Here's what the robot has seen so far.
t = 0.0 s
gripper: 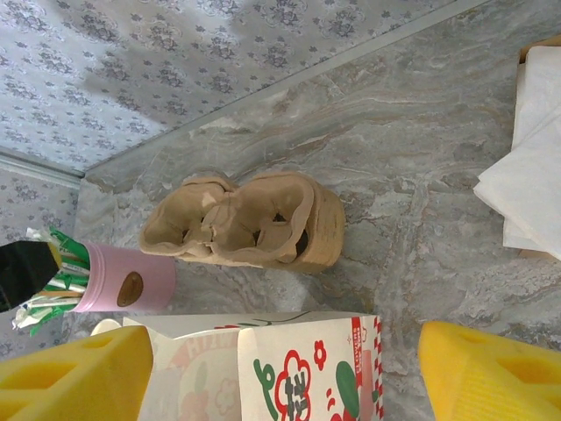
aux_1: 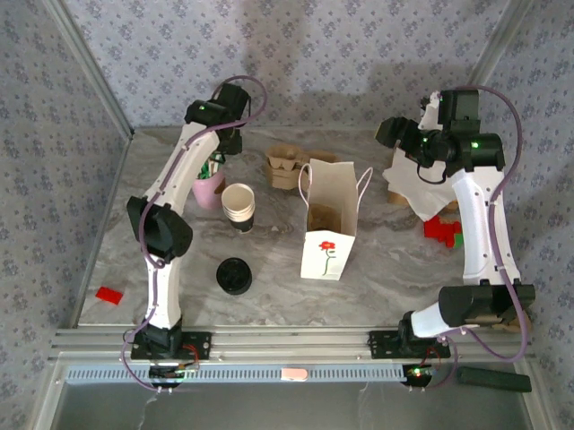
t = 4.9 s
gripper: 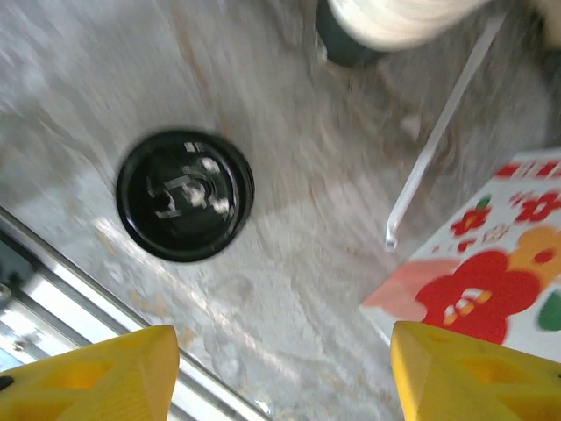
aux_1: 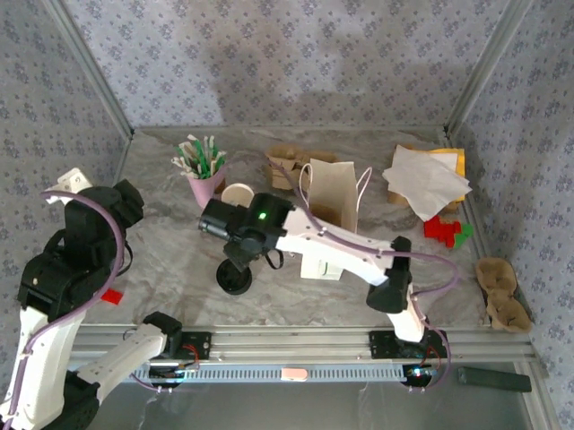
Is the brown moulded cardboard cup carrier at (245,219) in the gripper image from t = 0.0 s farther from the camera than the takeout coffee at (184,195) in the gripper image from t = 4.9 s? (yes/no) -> yes
